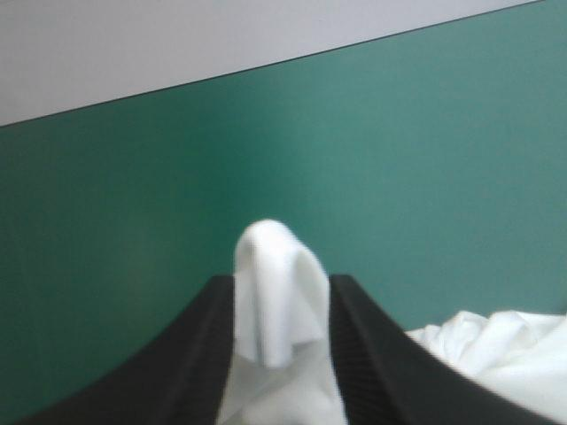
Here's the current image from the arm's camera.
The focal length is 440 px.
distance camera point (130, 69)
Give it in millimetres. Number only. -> 402
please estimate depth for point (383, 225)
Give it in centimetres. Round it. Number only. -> 29
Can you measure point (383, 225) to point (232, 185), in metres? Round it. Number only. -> 0.11
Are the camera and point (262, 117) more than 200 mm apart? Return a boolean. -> True
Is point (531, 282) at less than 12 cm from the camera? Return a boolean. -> False
